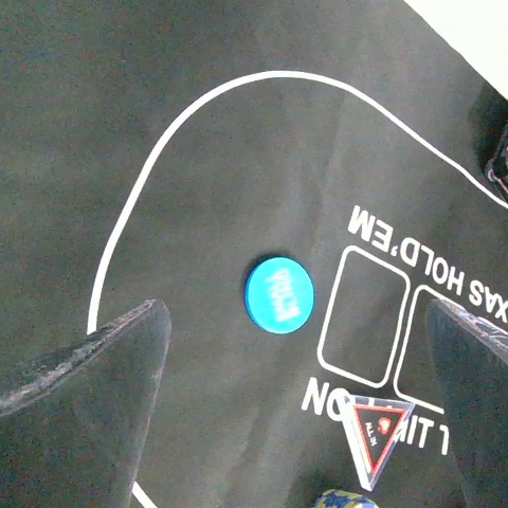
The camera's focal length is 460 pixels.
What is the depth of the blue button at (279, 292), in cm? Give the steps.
Actual span ≈ 5.0 cm
Edge pixels: (279, 257), (279, 333)
Span in pixels = 333 - 257 = 76 px
Distance from the camera = focal length * actual span / span in pixels = 460 * 5.0 / 76 = 30.3 cm
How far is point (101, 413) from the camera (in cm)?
10.1
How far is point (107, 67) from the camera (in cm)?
26.4
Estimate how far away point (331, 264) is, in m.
0.334
